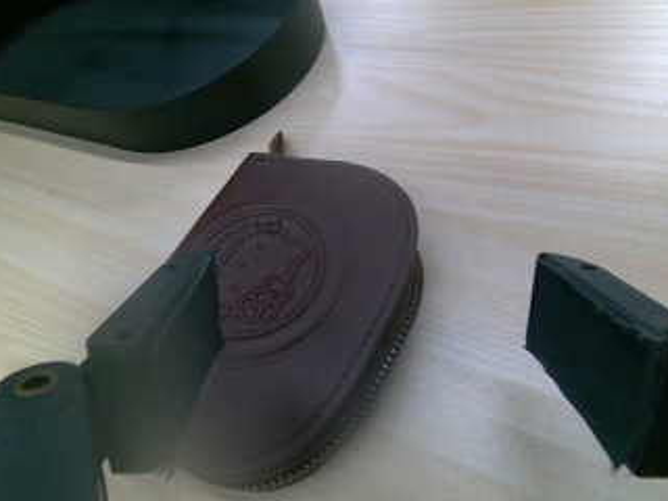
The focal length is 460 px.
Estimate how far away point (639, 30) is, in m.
0.195
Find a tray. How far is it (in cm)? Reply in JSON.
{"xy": [140, 76], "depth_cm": 27.9}
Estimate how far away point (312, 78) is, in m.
0.236
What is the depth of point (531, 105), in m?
0.189
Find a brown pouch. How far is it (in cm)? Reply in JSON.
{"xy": [305, 226], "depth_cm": 15.1}
